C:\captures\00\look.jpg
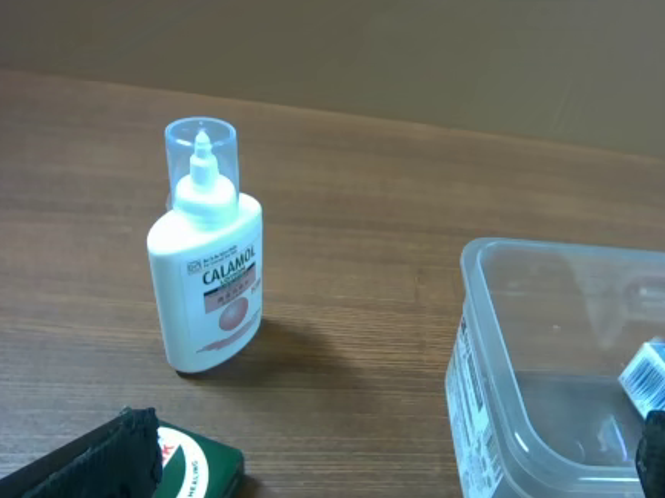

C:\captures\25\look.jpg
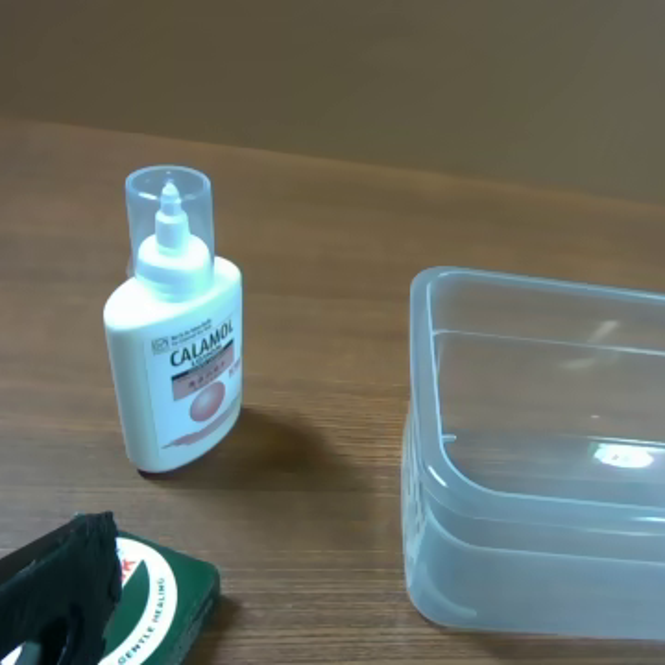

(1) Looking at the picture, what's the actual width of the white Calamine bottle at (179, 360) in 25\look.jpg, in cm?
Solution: 5.5
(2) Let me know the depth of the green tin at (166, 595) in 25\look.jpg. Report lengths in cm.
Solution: 21.1
